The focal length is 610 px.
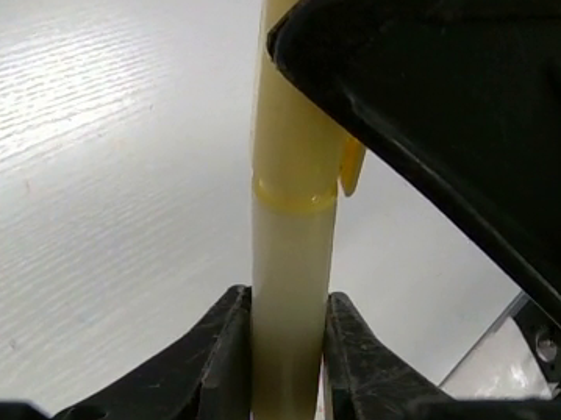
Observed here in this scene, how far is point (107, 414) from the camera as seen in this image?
0.075 m

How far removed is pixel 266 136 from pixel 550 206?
0.144ft

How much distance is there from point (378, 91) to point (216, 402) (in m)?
0.046

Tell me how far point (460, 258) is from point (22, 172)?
1.116ft

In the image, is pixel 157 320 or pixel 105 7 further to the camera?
pixel 105 7

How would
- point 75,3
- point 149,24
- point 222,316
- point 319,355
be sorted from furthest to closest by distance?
point 149,24 > point 75,3 > point 222,316 > point 319,355

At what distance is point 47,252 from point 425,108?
280 millimetres

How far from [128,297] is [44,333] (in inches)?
1.87

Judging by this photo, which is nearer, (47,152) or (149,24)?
(47,152)

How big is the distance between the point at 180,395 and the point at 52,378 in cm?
25.4

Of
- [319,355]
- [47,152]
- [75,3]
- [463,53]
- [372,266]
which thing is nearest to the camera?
[463,53]

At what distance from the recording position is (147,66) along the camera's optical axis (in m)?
0.379

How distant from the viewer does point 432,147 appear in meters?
0.084

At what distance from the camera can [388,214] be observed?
0.466 metres

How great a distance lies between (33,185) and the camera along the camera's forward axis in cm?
32.5

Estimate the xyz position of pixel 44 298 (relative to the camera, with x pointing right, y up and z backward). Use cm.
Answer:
(-12.0, -4.5, -31.4)

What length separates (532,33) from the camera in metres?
0.075

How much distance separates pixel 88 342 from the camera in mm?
321

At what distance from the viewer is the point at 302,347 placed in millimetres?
117

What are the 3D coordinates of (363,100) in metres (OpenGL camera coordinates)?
(0.011, 0.014, -0.081)

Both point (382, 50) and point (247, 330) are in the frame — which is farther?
point (247, 330)

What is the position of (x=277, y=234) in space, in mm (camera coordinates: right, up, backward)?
(0, -4, -104)

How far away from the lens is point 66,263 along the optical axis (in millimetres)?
324
